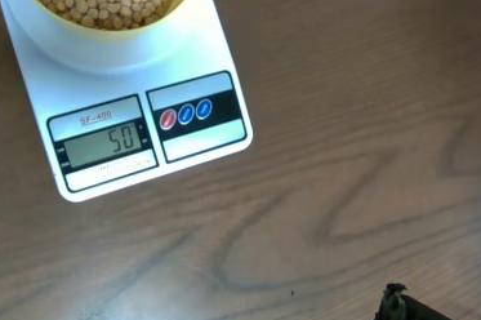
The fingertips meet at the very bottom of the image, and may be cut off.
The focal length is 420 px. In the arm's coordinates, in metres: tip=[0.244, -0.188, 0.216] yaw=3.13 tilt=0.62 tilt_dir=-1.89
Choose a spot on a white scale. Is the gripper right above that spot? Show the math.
White scale: pixel (147, 121)
Going straight down, the gripper lands at: (115, 253)
Error right in the image ~ 0.019 m
Error up in the image ~ 0.096 m
Image right, in the arm's axes = (cos(yaw), sin(yaw)) = (cos(3.13), sin(3.13)) = (-1.000, 0.012)
Image up, in the arm's axes = (-sin(yaw), cos(yaw)) = (-0.012, -1.000)
Move = error right * image right + error up * image up = 0.019 * (-1.000, 0.012) + 0.096 * (-0.012, -1.000) = (-0.020, -0.096) m
New position = tip + move = (0.244, -0.188) + (-0.020, -0.096) = (0.224, -0.284) m
Distance to move = sqrt((-0.020)**2 + (-0.096)**2) = 0.098 m
Lined up (within 0.02 m)? 0.098 >= 0.02, so no
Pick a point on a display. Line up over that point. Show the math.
Display: pixel (90, 149)
Going straight down, the gripper lands at: (115, 253)
Error right in the image ~ -0.021 m
Error up in the image ~ 0.075 m
Image right, in the arm's axes = (cos(yaw), sin(yaw)) = (cos(3.13), sin(3.13)) = (-1.000, 0.012)
Image up, in the arm's axes = (-sin(yaw), cos(yaw)) = (-0.012, -1.000)
Move = error right * image right + error up * image up = -0.021 * (-1.000, 0.012) + 0.075 * (-0.012, -1.000) = (0.020, -0.075) m
New position = tip + move = (0.244, -0.188) + (0.020, -0.075) = (0.264, -0.263) m
Distance to move = sqrt(0.020**2 + (-0.075)**2) = 0.078 m
Lined up before the move (within 0.02 m)? 0.078 >= 0.02, so no
